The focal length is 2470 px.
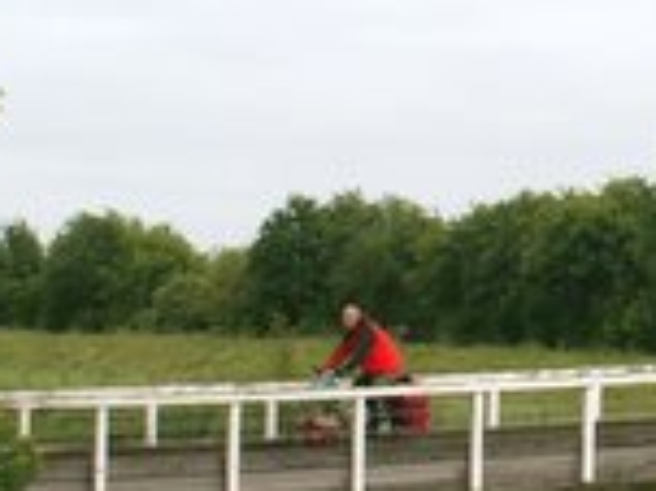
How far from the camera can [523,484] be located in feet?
70.4

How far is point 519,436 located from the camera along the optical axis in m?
22.2

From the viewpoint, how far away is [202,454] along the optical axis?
2065cm

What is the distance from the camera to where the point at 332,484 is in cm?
2072

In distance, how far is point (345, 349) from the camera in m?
22.4

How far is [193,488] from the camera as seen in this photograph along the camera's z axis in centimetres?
2024
